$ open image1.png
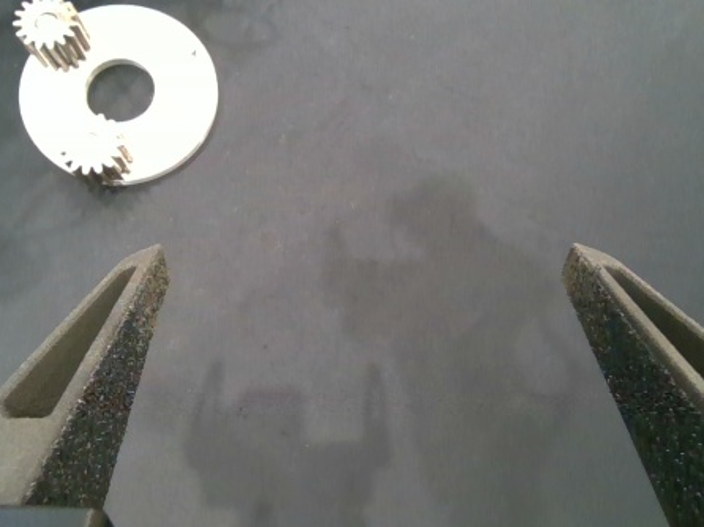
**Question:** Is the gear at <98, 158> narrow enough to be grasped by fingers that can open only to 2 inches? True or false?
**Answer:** true

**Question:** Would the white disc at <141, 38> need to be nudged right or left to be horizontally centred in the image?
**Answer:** right

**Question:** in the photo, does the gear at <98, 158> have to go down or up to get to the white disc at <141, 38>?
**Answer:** up

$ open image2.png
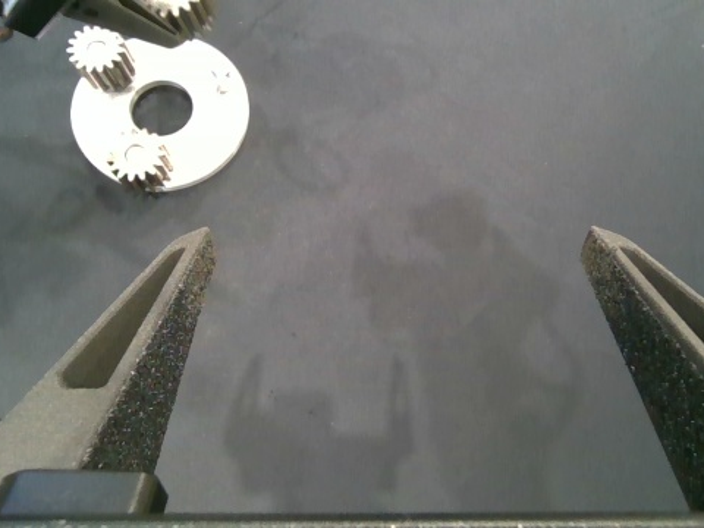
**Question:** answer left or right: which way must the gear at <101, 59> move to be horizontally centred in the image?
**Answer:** right

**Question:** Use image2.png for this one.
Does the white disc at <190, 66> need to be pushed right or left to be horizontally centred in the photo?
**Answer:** right

